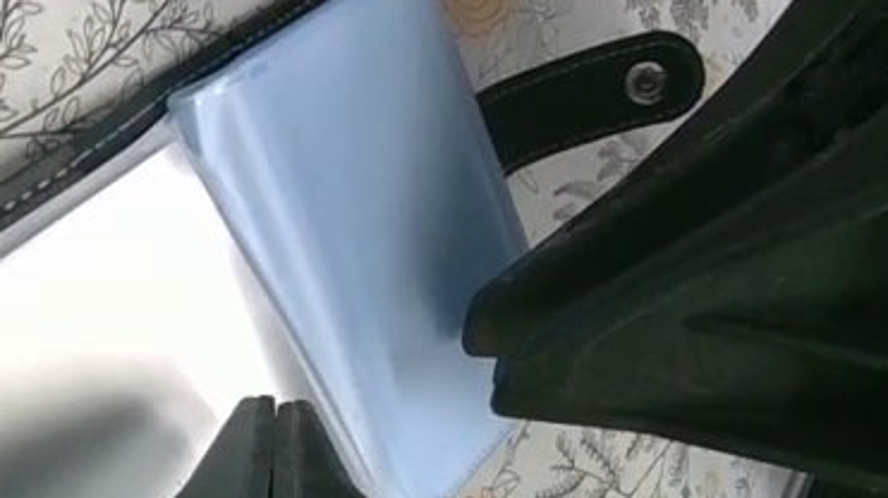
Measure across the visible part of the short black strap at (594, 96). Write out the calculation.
True size ≈ 1.9 cm
Edges: (581, 54), (608, 136)
Size in pixels = √((608 - 581)² + (136 - 54)²) = 86 px
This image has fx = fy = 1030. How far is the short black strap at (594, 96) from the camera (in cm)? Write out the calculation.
Distance = focal length × true size / size in pixels = 1030 × 1.9 / 86 = 22.8 cm
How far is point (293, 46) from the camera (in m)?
0.18
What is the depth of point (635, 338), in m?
0.18
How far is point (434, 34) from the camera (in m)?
0.21
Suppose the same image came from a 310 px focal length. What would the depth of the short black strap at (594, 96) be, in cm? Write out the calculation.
Distance = focal length × true size / size in pixels = 310 × 1.9 / 86 = 6.8 cm
